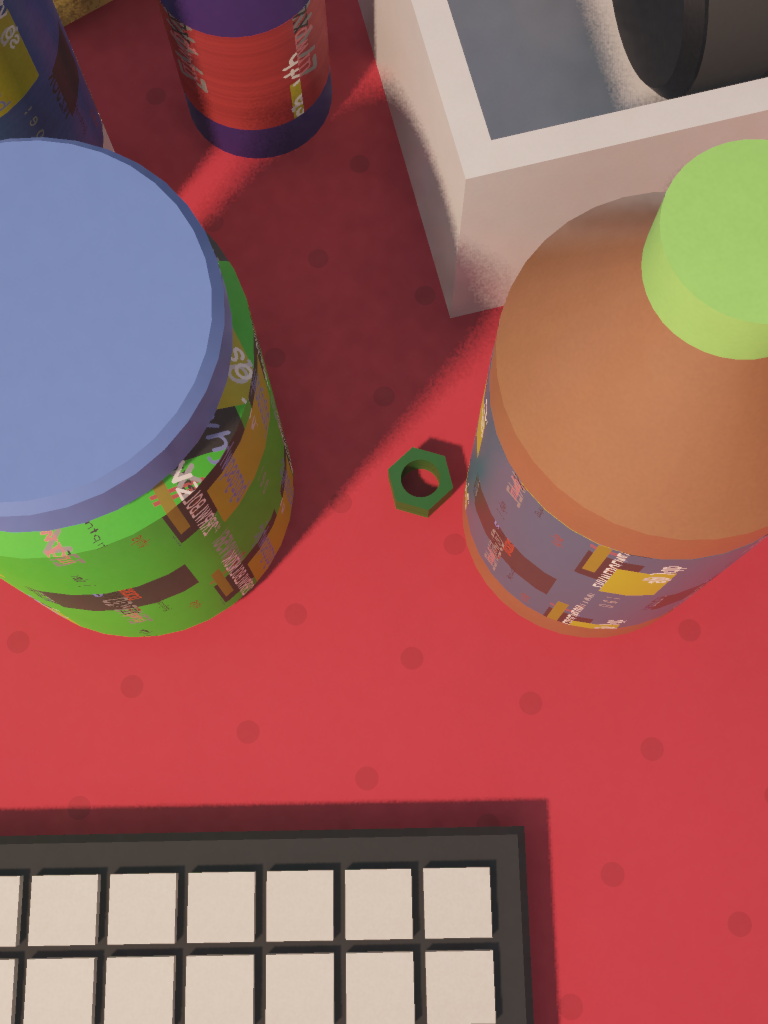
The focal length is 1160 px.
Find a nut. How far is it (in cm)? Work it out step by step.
Position in the image: (425, 463)
Opposite edges: (412, 448), (428, 515)
Apparent size = √((428 − 412)² + (515 − 448)²) = 69 px
Physical size ≈ 1.9 cm
Distance from the camera = focal length × physical size / apparent size = 1160 × 1.9 / 69 = 31.9 cm
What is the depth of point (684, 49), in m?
0.31
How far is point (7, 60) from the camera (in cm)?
24.7
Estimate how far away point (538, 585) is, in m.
0.28
